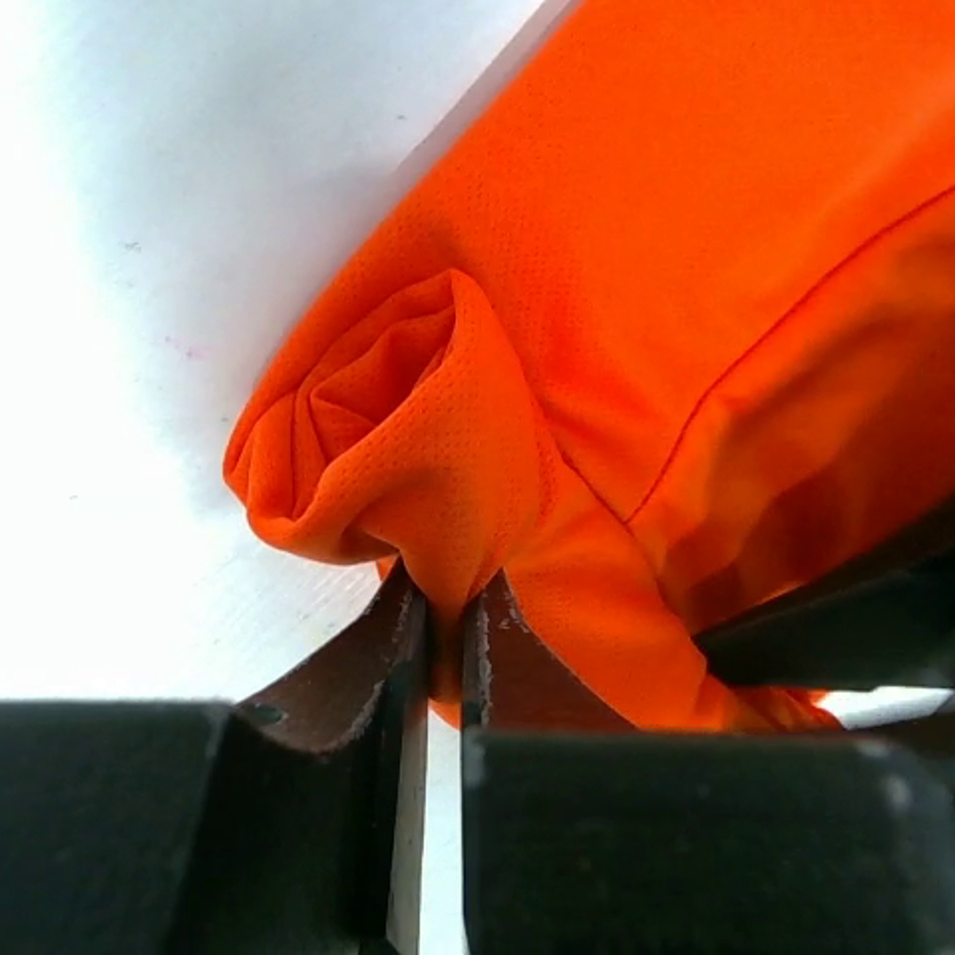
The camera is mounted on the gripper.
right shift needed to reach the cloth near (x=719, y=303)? Yes
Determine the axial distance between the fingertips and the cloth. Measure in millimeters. About 62 millimetres
